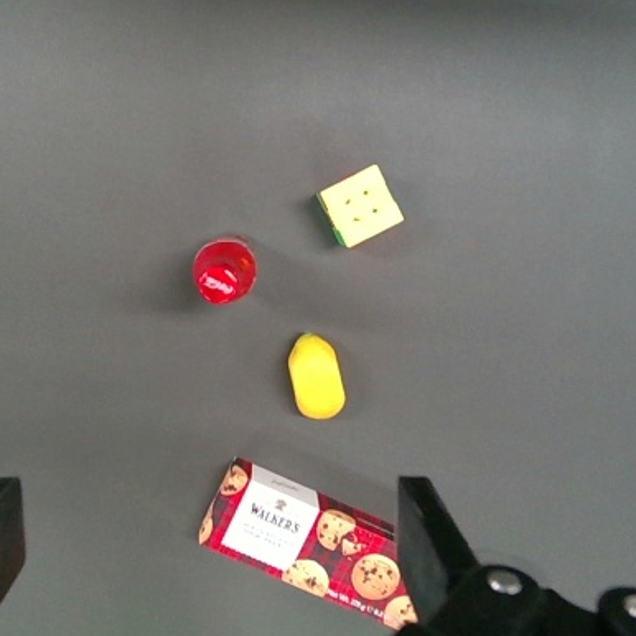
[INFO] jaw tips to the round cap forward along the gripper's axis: 32.1 cm
